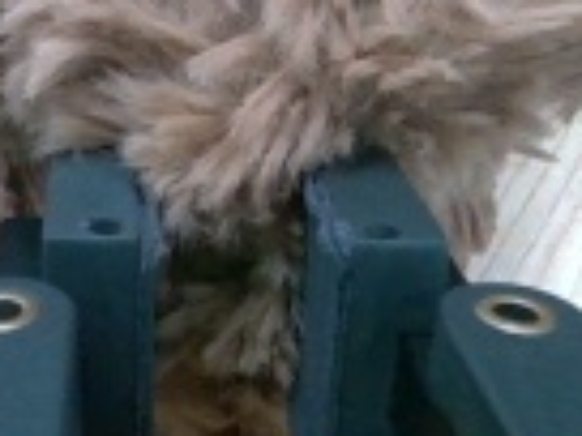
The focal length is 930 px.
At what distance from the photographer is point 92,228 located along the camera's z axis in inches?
3.31

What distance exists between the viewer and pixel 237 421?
0.342ft

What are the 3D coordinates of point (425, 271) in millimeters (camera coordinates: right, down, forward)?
(11, 5, 85)

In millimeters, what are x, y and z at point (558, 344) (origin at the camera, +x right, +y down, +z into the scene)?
(20, 10, 76)

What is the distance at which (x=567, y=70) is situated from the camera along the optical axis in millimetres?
106

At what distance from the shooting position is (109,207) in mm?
87

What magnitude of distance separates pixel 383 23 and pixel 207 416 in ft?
0.15

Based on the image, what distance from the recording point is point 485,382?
0.231ft

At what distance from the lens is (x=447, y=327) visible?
77 mm

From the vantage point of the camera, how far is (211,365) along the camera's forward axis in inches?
3.98

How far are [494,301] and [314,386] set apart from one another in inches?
0.80

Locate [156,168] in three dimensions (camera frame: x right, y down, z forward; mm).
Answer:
(-14, -5, 93)

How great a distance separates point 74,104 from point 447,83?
0.129 feet

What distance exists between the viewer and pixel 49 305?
75 mm

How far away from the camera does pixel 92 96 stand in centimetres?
9.6
